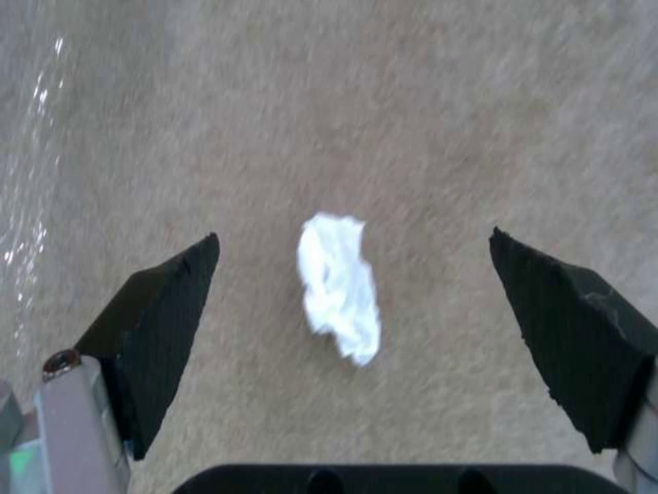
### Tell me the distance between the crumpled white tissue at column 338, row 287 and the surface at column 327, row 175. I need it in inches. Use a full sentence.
The Euclidean distance from the crumpled white tissue at column 338, row 287 to the surface at column 327, row 175 measures 2.4 inches.

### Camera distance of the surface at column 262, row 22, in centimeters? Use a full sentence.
The surface at column 262, row 22 is at a depth of 24.2 centimeters.

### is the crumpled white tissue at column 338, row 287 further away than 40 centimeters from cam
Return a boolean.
false

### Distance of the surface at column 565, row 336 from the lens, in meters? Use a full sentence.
The surface at column 565, row 336 appears at a camera distance of 0.086 meters.

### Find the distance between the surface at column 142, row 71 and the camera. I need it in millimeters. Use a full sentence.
From where the picture was taken, the surface at column 142, row 71 is about 243 millimeters away.

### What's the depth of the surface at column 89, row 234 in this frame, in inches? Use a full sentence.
In this image, the depth of the surface at column 89, row 234 is roughly 8.9 inches.

